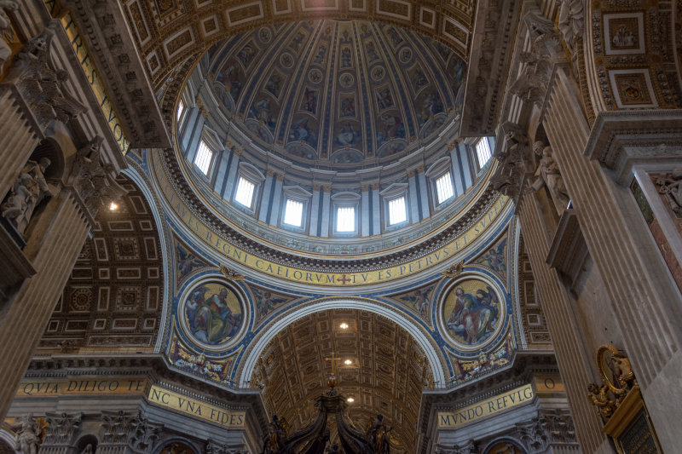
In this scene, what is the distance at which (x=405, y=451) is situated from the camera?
30.5 metres

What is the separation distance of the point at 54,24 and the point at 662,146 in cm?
912

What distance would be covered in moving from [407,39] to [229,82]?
33.6 feet

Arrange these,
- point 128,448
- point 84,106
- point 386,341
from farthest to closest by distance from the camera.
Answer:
point 386,341
point 128,448
point 84,106

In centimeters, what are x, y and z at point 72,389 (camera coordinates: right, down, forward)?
(-916, 556, 1759)

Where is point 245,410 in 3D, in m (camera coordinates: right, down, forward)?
(-3.71, 7.09, 19.92)

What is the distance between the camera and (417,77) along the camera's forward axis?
29.3m

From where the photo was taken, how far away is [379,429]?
47.7ft

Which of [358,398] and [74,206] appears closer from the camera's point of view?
[74,206]

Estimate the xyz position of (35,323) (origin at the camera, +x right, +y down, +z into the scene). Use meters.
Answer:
(-5.00, 1.58, 8.43)

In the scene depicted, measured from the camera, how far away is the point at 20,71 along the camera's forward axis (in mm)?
7707

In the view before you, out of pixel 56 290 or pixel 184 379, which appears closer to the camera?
pixel 56 290

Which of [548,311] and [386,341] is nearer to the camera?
[548,311]

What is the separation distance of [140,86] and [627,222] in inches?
361

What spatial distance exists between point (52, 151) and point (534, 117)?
856 centimetres

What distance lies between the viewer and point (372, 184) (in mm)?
28406

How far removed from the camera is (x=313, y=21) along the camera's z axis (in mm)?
29438

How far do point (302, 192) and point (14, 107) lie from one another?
2032cm

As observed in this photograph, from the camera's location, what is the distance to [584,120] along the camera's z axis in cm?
728

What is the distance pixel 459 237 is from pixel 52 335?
16569mm

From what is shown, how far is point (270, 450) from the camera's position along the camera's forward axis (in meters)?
14.4

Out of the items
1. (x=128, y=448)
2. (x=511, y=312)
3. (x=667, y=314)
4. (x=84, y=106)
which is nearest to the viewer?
(x=667, y=314)

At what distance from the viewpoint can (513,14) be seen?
9227mm
